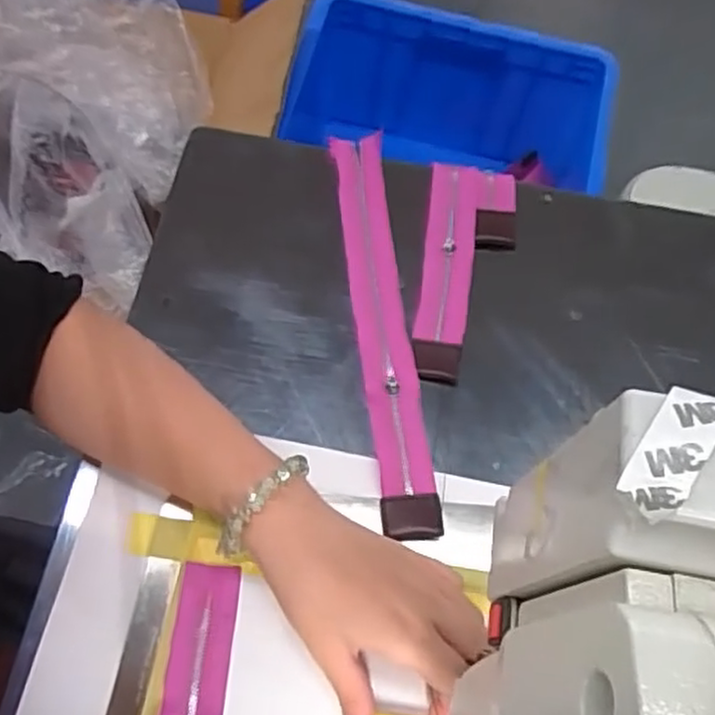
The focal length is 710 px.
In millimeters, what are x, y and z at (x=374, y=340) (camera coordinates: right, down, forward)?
(11, -11, 463)

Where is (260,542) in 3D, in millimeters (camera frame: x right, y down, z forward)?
(-48, 91, 343)

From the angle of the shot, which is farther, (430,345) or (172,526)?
(430,345)

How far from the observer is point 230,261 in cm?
48.8

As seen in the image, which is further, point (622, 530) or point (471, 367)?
point (471, 367)

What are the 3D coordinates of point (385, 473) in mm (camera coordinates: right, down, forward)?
(17, 70, 426)

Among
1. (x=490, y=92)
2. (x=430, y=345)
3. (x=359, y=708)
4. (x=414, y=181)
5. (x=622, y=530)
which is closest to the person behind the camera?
(x=622, y=530)

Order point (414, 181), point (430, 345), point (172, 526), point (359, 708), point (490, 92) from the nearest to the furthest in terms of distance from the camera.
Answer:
point (359, 708) < point (172, 526) < point (430, 345) < point (414, 181) < point (490, 92)

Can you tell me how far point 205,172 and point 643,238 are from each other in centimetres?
31.8

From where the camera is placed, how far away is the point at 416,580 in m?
0.352

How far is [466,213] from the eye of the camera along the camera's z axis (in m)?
0.508

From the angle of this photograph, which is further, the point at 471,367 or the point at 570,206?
the point at 570,206

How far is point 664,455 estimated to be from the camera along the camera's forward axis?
0.179 m

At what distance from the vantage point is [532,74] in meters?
0.883

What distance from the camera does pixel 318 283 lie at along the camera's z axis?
1.578 feet

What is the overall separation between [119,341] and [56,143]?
0.372 meters

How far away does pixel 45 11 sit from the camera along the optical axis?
2.516ft

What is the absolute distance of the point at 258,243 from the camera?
494 millimetres

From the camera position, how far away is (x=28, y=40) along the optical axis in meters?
0.753

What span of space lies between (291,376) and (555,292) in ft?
0.633

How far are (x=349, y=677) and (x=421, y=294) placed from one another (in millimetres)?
251

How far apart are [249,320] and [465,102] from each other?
1.977ft

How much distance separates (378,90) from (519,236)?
51.9cm
